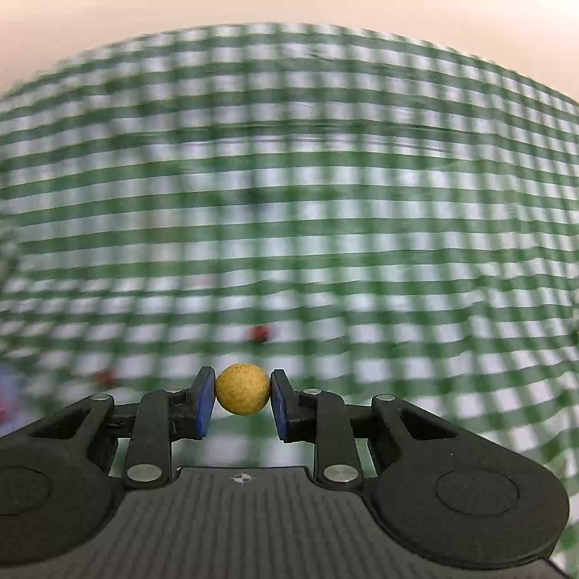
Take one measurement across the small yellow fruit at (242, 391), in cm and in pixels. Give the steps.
True span: about 2.2 cm
Opposite edges: (242, 364), (242, 415)
Span in the image = 415 - 364 = 51 px
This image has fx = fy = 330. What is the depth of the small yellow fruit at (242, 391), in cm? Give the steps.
Depth = focal length * true span / span in the image = 330 * 2.2 / 51 = 14.2 cm
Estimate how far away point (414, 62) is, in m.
0.442
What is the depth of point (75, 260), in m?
0.561
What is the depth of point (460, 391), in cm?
29.3
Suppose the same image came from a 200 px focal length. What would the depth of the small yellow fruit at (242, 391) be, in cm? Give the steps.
Depth = focal length * true span / span in the image = 200 * 2.2 / 51 = 8.6 cm
